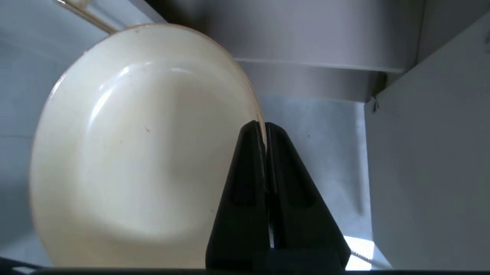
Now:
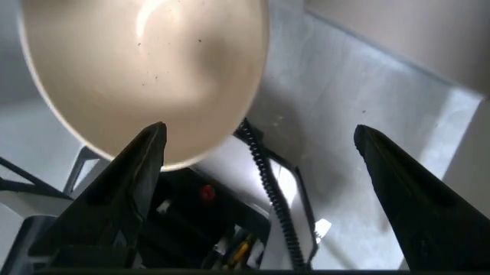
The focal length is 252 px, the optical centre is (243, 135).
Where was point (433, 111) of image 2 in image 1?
[352, 119]
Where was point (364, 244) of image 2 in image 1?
[352, 230]
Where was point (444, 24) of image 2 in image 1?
[320, 73]
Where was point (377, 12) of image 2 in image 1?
[281, 80]
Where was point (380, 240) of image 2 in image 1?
[361, 222]
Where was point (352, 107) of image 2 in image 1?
[300, 136]
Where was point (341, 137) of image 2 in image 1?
[301, 158]
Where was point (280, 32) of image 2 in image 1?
hidden
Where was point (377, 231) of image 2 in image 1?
[355, 216]
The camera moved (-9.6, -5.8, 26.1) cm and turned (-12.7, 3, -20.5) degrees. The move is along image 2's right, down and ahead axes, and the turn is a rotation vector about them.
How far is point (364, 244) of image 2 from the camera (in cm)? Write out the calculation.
In image 1: (352, 230)
Lens distortion: small
Corrected for the turn = (352, 230) rotated by (12.7, -3, 20.5) degrees = (303, 197)
Disparity in x = 303 - 364 = -61 px
Pixels from centre = 303 - 243 = 60 px
Depth = (focal length * move right - pixels from centre * move ahead) / disparity = (252 * (-9.6) - 60 * 26.1) / (-61) = (-2419.2 - 1566) / (-61) = -3985.2 / (-61) = 65.3 cm
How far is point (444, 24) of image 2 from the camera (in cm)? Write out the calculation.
In image 1: (320, 73)
Lens distortion: small
Corrected for the turn = (320, 73) rotated by (12.7, -3, 20.5) degrees = (339, 44)
Disparity in x = 339 - 444 = -105 px
Pixels from centre = 339 - 243 = 96 px
Depth = (focal length * move right - pixels from centre * move ahead) / disparity = (252 * (-9.6) - 96 * 26.1) / (-105) = (-2419.2 - 2505.6) / (-105) = -4924.8 / (-105) = 46.9 cm
